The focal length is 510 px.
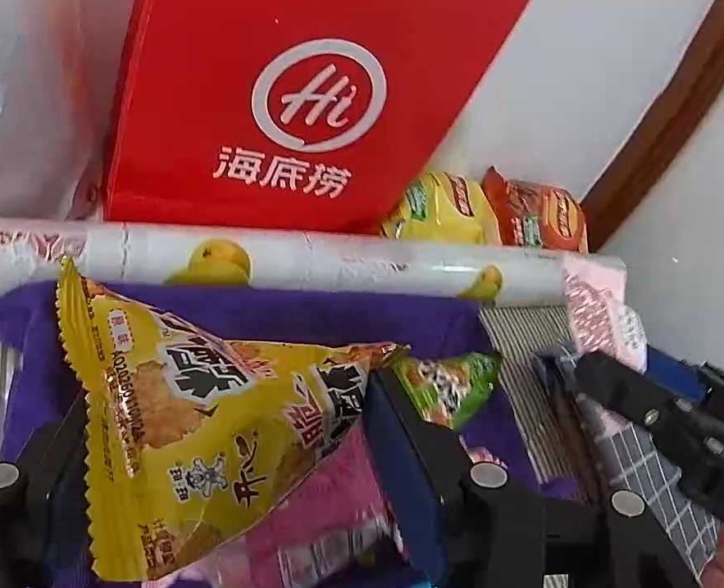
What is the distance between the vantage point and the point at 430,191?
48.0 centimetres

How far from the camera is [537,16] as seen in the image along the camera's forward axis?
43.7 cm

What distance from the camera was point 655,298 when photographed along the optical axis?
68.2 centimetres

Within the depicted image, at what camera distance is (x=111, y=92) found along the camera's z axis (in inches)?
12.34

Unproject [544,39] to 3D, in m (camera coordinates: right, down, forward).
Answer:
(0.208, -0.258, 0.465)

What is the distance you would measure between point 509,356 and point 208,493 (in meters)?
0.441

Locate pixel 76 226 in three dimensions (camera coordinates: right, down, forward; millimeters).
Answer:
(-162, -38, 254)

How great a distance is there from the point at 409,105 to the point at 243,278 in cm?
15.8

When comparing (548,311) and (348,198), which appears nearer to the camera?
(348,198)

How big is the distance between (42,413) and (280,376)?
17.6 centimetres

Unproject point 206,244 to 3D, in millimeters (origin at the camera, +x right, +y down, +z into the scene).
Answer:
(-94, -30, 295)

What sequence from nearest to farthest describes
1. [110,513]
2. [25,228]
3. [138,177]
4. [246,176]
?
1. [110,513]
2. [25,228]
3. [138,177]
4. [246,176]

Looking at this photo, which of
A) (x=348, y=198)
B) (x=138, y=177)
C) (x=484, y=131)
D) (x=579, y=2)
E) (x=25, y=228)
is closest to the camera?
(x=25, y=228)

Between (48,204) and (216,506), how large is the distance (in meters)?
0.281

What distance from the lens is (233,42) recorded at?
0.236 m

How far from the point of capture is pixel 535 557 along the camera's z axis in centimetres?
6.5

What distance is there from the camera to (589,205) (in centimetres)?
74.3

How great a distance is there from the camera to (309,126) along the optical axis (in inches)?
11.92

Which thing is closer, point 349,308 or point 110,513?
point 110,513

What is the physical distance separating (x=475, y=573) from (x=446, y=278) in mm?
355

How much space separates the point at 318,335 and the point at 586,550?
0.302 meters

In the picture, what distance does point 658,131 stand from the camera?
0.624 metres

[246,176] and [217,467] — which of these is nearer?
[217,467]
